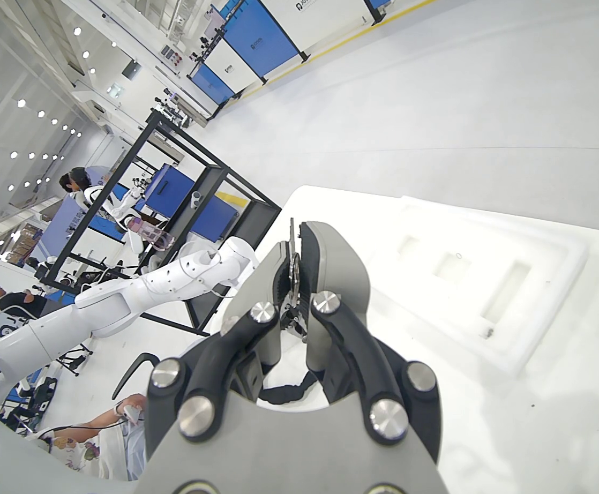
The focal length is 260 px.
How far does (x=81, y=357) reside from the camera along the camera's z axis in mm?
3943

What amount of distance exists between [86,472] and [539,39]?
9.219ft

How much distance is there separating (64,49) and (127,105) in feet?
4.881

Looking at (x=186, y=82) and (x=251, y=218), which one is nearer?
(x=251, y=218)

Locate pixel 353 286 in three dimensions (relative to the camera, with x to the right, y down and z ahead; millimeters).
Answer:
(21, 15, 100)

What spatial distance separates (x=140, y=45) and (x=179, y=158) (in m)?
1.973

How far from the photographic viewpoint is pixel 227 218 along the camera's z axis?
2.385m

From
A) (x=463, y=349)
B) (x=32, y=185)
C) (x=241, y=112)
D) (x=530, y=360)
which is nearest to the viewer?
(x=530, y=360)

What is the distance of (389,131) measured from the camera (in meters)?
1.721

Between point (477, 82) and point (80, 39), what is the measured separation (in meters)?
6.972

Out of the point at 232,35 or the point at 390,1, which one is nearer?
the point at 390,1

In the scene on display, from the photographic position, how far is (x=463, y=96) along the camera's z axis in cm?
143.2

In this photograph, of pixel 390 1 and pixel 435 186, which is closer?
pixel 435 186

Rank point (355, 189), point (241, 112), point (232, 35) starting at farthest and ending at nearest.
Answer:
point (241, 112) → point (232, 35) → point (355, 189)

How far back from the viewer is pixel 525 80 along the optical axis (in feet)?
3.958

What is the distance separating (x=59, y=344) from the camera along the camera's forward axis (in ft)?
1.563

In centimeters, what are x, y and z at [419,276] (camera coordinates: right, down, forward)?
(21.6, 5.3, 45.5)

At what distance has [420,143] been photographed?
4.868 feet

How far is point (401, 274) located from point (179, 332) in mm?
2394

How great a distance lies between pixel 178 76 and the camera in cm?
481.8

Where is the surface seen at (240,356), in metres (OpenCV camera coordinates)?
(-0.017, 0.032, 0.075)

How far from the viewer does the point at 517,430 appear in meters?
0.300

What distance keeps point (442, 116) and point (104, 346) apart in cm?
483.4
